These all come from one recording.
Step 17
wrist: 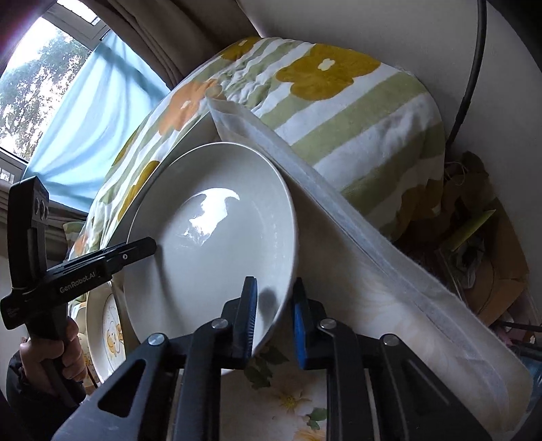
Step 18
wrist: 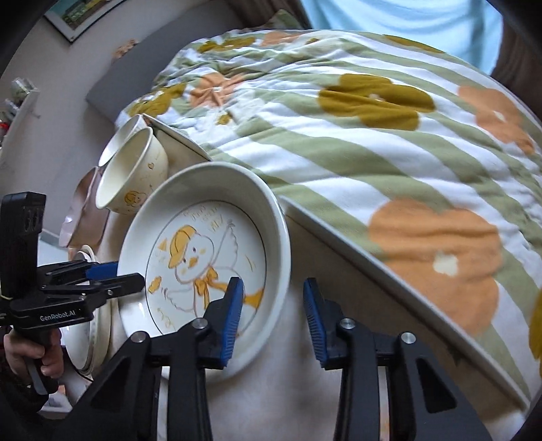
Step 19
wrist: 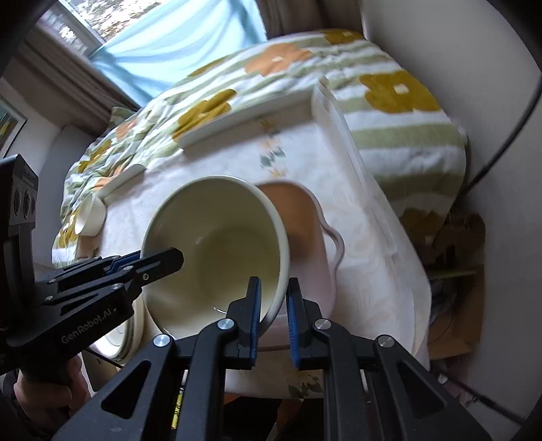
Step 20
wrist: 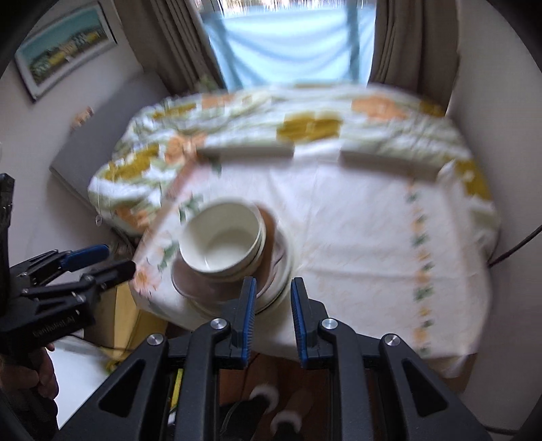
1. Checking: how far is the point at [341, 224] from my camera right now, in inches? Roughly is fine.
13
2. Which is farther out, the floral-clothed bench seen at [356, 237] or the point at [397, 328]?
floral-clothed bench seen at [356, 237]
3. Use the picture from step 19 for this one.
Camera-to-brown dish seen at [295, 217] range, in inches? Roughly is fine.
7
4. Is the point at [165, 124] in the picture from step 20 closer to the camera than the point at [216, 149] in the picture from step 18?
No.
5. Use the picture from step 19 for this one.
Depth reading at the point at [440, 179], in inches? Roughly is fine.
15
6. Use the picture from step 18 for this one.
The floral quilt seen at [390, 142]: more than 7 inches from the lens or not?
Yes.
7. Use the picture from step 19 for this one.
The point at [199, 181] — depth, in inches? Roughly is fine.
5
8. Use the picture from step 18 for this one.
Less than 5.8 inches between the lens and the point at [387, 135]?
No.
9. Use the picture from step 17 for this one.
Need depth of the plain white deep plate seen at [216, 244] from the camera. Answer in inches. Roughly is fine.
6
